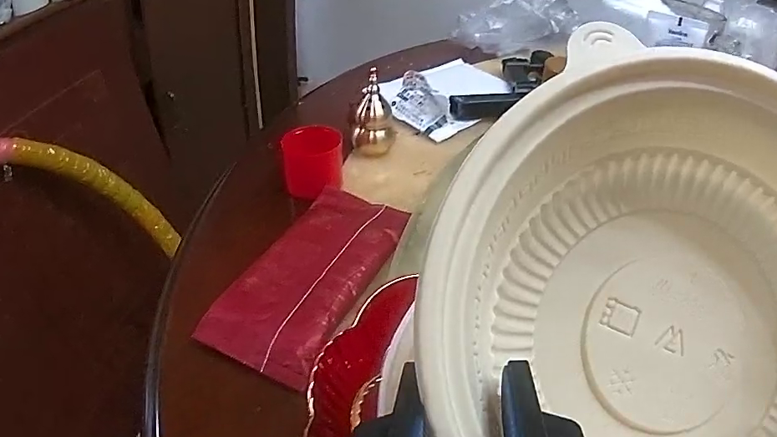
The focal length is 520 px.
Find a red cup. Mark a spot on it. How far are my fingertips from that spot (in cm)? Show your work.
Where the fingertips would meet: at (464, 377), depth ~ 13.1 cm
Red cup: at (311, 150), depth ~ 42.7 cm
Ahead = object depth - fingertip depth = 42.7 - 13.1 = 29.6 cm
Right of the fingertips ~ -13.4 cm
Down from the fingertips ~ -11.5 cm
Distance = sqrt(ahead**2 + right**2 + down**2) = sqrt(29.6**2 + (-13.4)**2 + (-11.5)**2) = 34.5 cm
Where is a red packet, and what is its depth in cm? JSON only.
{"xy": [273, 320], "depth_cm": 30.1}
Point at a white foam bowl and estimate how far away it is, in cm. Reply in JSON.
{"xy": [672, 230], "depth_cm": 15.1}
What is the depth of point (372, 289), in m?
0.343
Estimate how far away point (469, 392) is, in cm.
10.1
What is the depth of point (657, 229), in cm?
15.1
